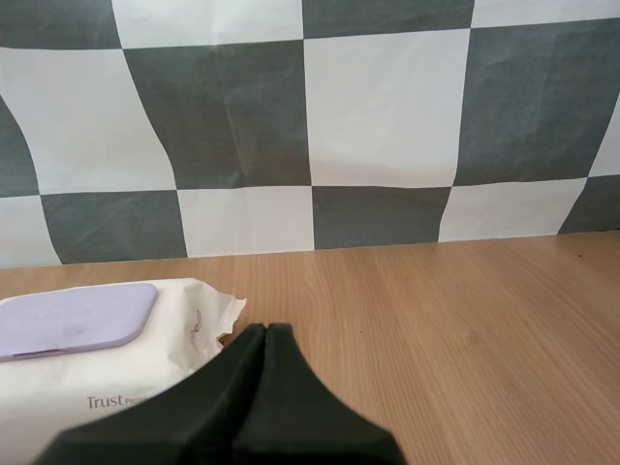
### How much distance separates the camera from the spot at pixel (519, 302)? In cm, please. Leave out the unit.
36.3

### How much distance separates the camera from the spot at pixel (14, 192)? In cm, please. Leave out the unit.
41.8

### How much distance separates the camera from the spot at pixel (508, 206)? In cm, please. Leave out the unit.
44.6

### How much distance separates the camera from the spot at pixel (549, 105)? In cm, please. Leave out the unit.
38.1

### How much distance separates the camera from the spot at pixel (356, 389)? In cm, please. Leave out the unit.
27.9

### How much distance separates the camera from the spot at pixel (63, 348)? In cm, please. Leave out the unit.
22.3

